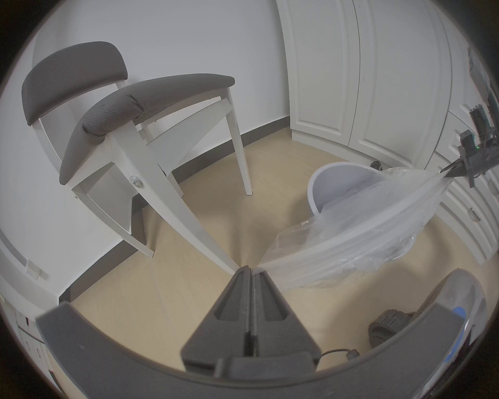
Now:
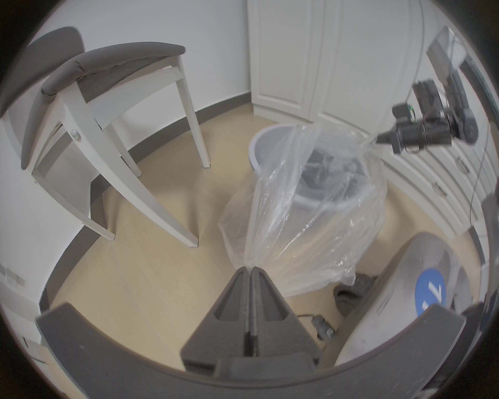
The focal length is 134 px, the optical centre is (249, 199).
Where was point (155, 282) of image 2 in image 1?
[192, 304]
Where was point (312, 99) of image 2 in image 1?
[352, 126]
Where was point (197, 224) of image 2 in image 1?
[239, 253]
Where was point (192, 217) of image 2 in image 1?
[235, 245]
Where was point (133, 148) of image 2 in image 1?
[176, 169]
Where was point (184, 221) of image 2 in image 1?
[227, 248]
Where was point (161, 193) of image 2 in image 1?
[203, 217]
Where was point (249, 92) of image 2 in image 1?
[287, 117]
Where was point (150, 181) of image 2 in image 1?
[192, 203]
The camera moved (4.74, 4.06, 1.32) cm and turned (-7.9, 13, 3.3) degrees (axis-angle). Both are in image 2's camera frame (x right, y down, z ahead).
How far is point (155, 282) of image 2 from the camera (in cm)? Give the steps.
Match in image 1: (192, 304)
Lens distortion: too large to triangulate
Depth by eye ≈ 30.4 cm
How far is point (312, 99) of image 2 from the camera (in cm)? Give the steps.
Match in image 1: (352, 126)
Lens distortion: too large to triangulate
Depth by eye ≈ 53.3 cm
